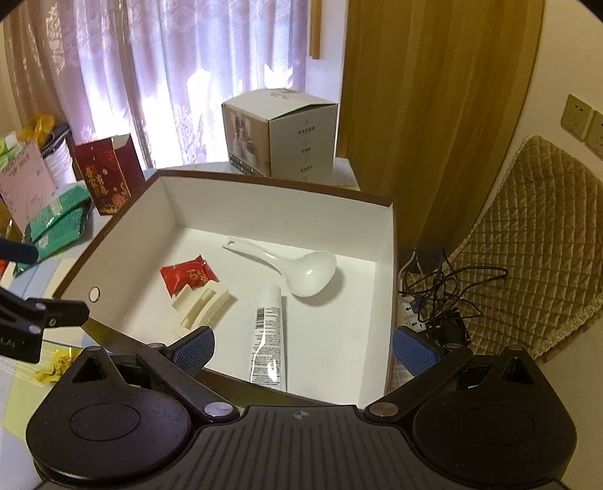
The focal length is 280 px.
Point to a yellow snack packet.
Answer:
[57, 362]

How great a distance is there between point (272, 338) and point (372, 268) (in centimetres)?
18.3

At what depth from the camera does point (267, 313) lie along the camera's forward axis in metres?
0.326

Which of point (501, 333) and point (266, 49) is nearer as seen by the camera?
point (501, 333)

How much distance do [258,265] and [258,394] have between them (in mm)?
234

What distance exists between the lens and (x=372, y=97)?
1.695 ft

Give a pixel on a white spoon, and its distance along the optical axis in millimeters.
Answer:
[298, 267], 386 millimeters

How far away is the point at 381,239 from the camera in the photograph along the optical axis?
37.3 cm

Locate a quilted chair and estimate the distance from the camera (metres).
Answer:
(528, 241), 0.506 metres

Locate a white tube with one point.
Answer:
(268, 332)

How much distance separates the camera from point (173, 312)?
0.350m

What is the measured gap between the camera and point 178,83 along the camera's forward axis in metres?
1.105

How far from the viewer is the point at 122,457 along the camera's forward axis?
1.37 inches

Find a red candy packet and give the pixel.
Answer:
(189, 277)

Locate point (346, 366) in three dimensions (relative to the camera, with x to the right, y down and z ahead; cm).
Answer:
(5.3, 12.3, 30.8)

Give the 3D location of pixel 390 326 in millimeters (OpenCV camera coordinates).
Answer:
(76, 56, 225)

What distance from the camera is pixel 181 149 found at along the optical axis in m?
1.354

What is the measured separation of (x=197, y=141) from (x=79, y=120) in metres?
0.775

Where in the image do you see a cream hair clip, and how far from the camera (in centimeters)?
(204, 302), 34.0 centimeters

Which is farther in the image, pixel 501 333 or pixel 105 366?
pixel 501 333

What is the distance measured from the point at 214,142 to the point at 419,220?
3.812 feet

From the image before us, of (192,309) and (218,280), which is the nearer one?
(192,309)

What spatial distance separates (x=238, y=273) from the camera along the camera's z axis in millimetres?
394
